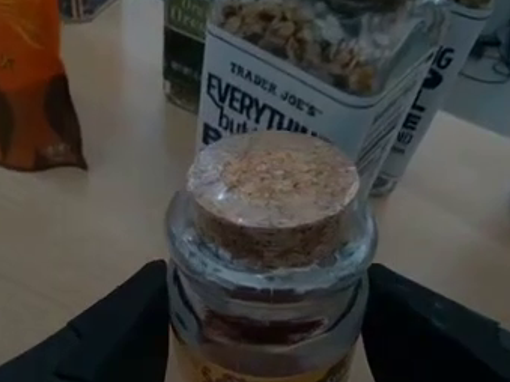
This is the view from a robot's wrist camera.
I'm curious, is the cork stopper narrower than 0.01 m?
No
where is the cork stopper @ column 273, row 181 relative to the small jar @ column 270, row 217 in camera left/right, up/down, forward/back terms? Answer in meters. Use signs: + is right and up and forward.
+0.001, +0.006, +0.007
